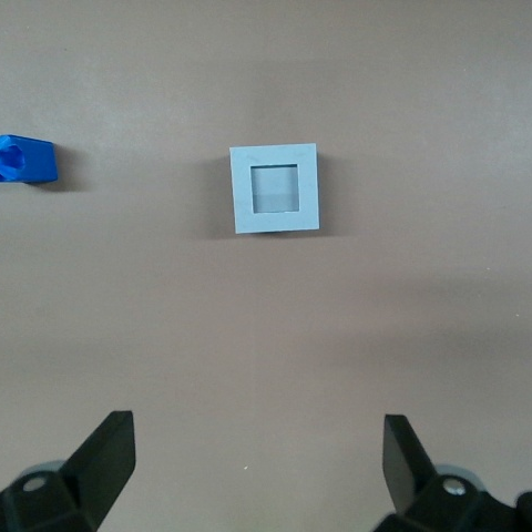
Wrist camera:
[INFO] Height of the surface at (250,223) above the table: 75 millimetres
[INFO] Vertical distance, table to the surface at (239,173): 80 millimetres
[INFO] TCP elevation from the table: 394 millimetres
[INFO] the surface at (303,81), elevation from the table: 0 millimetres
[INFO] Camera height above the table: 537 millimetres
